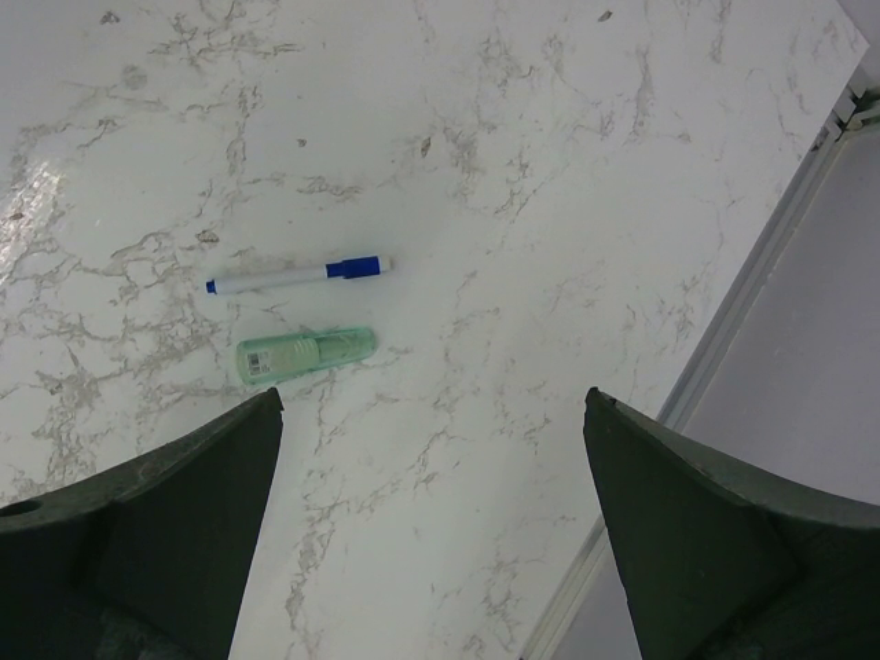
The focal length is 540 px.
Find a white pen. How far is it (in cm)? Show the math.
Location: (365, 267)
Endpoints: (206, 288), (389, 263)
Span in the image = sqrt((389 - 206)**2 + (288 - 263)**2) = 185 px
Physical span ~ 11.3 cm
Distance from the camera = focal length * physical span / span in the image = 540 * 11.3 / 185 = 33.0 cm
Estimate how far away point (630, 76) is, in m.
0.41
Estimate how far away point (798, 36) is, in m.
0.46
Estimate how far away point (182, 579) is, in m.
0.09
